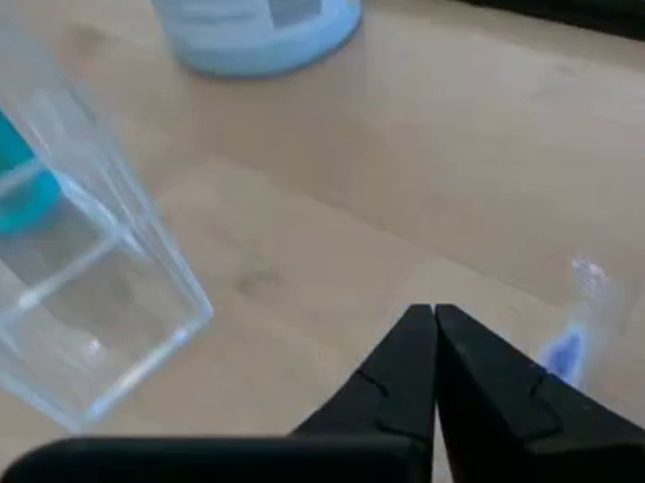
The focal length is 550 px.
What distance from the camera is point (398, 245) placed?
18.9 centimetres

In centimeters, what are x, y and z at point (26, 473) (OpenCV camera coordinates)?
(-1.9, 1.5, 3.8)

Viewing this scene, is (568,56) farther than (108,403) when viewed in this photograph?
Yes

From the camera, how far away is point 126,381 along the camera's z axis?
17.3cm

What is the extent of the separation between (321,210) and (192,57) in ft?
0.401

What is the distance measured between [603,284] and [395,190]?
8.1 centimetres

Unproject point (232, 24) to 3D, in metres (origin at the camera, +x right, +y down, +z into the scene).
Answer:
(-0.040, -0.098, 0.249)

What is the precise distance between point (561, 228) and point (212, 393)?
0.126 meters

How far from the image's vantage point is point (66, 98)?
28.5cm

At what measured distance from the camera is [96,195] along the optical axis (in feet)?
0.762

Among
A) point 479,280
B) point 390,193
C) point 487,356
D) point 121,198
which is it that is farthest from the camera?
point 121,198

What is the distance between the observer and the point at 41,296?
0.662ft

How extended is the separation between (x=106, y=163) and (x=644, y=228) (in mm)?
216

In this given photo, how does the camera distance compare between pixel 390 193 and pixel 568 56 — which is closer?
pixel 390 193

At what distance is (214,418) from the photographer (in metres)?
0.161

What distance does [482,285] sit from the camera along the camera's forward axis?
6.81 inches

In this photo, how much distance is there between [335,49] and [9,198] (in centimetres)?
16.1

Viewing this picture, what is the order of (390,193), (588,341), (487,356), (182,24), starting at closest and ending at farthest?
(487,356) → (588,341) → (390,193) → (182,24)

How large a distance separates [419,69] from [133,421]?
191mm

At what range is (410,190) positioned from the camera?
0.675 ft

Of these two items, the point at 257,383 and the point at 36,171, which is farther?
the point at 36,171

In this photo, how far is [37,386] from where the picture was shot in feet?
0.584

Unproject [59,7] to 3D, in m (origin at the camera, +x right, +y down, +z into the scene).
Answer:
(-0.163, -0.147, 0.355)
